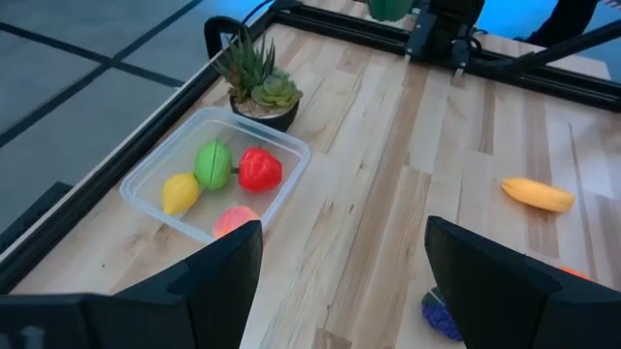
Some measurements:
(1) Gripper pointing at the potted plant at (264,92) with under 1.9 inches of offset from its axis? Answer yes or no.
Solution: No
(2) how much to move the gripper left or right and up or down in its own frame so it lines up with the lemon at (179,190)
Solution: 17.3 centimeters to the left, 8.8 centimeters down
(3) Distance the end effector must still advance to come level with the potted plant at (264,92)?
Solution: About 36.4 centimeters
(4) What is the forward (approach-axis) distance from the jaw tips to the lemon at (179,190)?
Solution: About 25.4 centimeters
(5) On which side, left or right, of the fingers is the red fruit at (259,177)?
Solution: Left
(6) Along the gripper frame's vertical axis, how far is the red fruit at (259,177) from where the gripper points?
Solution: 7.8 centimeters down
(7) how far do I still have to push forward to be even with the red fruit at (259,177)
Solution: About 27.0 centimeters
